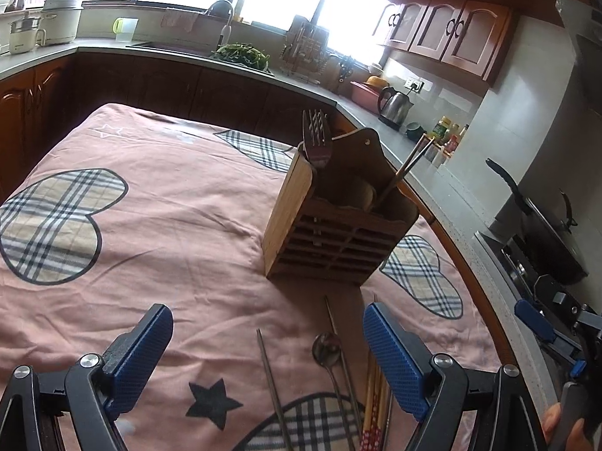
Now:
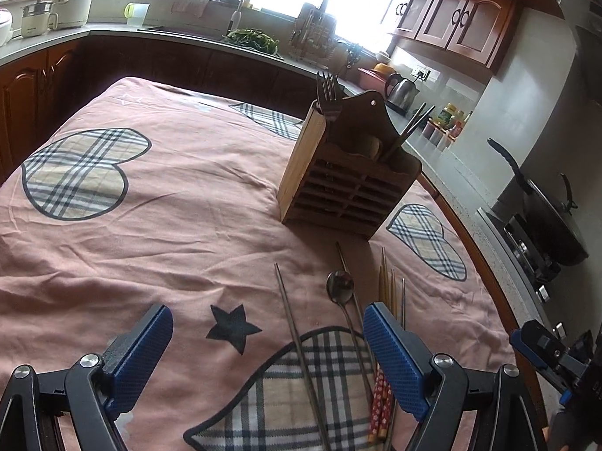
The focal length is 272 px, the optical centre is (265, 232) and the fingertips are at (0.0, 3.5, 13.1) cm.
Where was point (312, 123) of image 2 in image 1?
[298, 172]
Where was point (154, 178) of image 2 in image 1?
[129, 232]
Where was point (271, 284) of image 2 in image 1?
[253, 354]
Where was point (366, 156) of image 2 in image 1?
[357, 207]
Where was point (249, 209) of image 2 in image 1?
[231, 265]
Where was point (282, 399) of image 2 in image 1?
out of view
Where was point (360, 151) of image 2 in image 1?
[351, 203]
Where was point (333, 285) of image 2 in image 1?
[319, 350]
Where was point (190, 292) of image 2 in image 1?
[167, 368]
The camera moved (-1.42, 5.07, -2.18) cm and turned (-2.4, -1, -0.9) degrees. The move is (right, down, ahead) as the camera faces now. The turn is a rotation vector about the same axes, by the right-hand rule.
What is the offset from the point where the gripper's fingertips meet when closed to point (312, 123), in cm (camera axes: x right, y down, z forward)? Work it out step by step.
Same point in image 1: (298, 172)
Lens distortion: too large to triangulate
Depth ≈ 28.5 cm
Right of the camera ≈ 5.3 cm
Down from the camera ≈ -12.3 cm
Offset = (right, down, depth) - fingertips = (5.3, -12.3, 28.5) - (0.0, 3.5, 13.1) = (5.3, -15.8, 15.4) cm
Would closing now pinch that exact spot? no
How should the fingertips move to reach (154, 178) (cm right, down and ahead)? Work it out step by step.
Same point in image 1: (129, 232)
Lens distortion: too large to triangulate
Depth ≈ 30.3 cm
Right of the camera ≈ -13.3 cm
Down from the camera ≈ -6.5 cm
Offset = (right, down, depth) - fingertips = (-13.3, -6.5, 30.3) - (0.0, 3.5, 13.1) = (-13.3, -10.0, 17.2) cm
Would closing now pinch that exact spot? no
